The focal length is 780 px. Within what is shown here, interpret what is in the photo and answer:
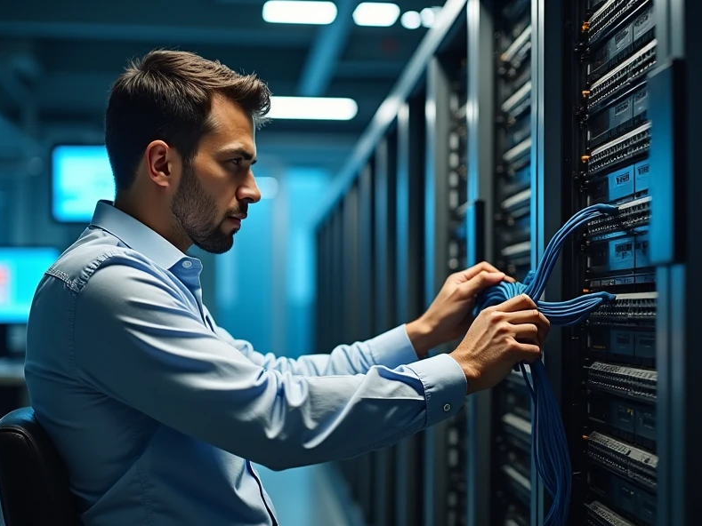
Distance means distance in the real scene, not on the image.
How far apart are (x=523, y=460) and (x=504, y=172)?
614mm

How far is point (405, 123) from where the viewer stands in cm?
256

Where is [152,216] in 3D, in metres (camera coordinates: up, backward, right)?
(0.08, -1.42, -0.36)

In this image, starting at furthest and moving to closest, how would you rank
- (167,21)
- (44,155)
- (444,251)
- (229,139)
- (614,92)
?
(44,155)
(167,21)
(444,251)
(229,139)
(614,92)

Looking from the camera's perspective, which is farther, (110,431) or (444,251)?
(444,251)

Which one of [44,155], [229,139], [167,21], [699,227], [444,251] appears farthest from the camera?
[44,155]

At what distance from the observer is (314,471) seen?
17.9ft

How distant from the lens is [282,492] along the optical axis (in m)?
4.66

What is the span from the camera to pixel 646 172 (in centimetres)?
107

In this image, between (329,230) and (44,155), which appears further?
(44,155)

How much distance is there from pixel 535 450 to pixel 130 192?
0.83m

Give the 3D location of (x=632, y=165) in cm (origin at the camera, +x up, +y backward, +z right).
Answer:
(14, -111, 40)

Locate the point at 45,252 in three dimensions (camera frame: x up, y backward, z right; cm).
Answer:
(6, -445, -174)

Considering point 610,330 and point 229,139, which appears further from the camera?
point 229,139

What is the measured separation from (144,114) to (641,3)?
0.84m

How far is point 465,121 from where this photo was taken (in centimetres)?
205

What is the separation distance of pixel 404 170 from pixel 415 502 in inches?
42.3

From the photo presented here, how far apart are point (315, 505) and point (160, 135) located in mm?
3358

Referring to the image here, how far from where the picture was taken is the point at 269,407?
1.14m

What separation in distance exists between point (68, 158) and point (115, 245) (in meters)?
2.95

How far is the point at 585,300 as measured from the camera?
1.17 meters

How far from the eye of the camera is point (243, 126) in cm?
144

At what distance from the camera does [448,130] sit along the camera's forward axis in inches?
81.3
